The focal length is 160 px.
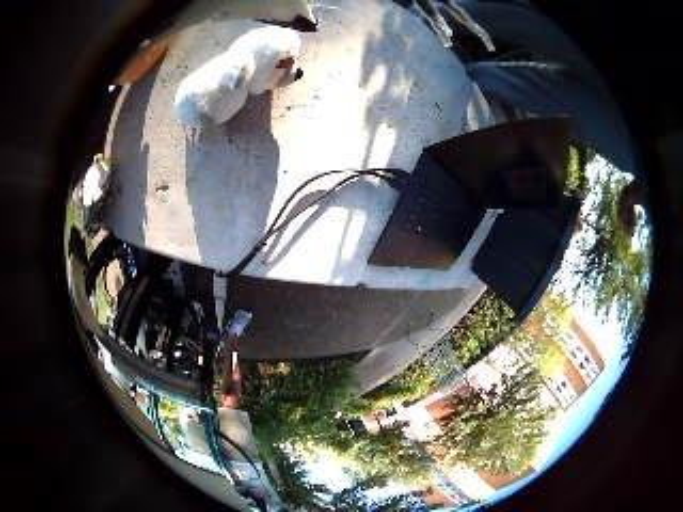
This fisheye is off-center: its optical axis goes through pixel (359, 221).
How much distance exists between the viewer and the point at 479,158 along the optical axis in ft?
0.680

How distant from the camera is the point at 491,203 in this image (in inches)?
14.49

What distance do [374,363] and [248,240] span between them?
3.019 m

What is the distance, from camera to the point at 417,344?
2.641 metres

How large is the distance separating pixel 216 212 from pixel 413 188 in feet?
1.047

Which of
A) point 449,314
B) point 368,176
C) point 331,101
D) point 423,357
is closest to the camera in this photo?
point 331,101

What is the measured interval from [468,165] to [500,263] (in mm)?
459

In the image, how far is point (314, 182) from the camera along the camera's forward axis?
0.717ft

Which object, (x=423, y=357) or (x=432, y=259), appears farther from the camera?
(x=423, y=357)

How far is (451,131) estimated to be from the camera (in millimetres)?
263

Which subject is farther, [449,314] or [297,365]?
[449,314]

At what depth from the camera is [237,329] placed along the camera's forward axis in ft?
2.620

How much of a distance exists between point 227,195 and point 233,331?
1.114 metres

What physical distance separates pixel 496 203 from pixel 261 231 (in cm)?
55.4

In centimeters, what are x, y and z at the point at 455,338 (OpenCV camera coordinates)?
(248.3, 259.9, 327.1)

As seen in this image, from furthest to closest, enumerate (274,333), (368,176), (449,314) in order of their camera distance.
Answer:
1. (449,314)
2. (274,333)
3. (368,176)

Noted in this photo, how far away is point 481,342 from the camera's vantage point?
9.062ft

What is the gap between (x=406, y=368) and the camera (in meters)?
3.694

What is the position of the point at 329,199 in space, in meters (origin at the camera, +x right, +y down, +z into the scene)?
(-0.044, -0.056, 0.242)

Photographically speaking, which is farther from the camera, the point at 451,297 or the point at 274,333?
the point at 451,297

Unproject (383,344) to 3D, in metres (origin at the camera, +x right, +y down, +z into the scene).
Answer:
(0.332, 1.453, 1.906)

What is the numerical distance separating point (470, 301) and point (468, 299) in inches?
13.00

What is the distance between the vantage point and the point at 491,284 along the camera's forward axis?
1.588 ft
